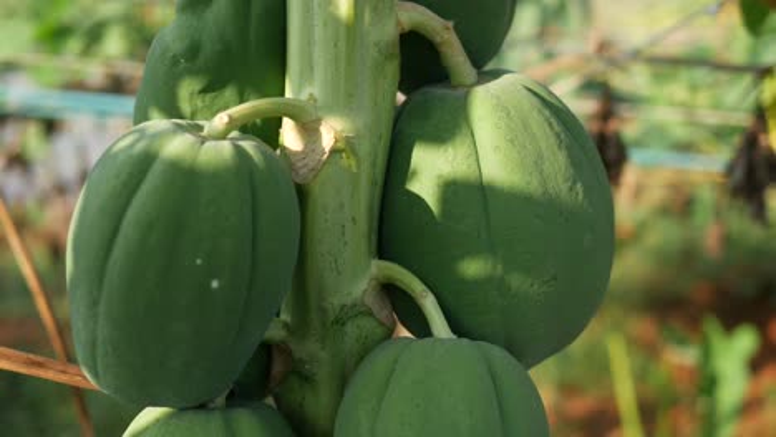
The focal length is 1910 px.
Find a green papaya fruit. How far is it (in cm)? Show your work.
Position in the image: (499, 214)
Edge pixels: (456, 88), (546, 356)
Span in the image = √((546 − 456)² + (356 − 88)²) = 283 px
Physical span ≈ 17.8 cm
Depth = focal length × physical span / span in the image = 1910 × 17.8 / 283 = 120.1 cm
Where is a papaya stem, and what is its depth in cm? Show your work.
Position in the image: (259, 113)
Edge pixels: (206, 126), (314, 105)
Span in the image = √((314 − 206)² + (126 − 105)²) = 110 px
Physical span ≈ 6.5 cm
Depth = focal length × physical span / span in the image = 1910 × 6.5 / 110 = 112.9 cm
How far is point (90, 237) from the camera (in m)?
1.089
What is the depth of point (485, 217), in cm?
118.5
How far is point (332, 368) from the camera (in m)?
1.191
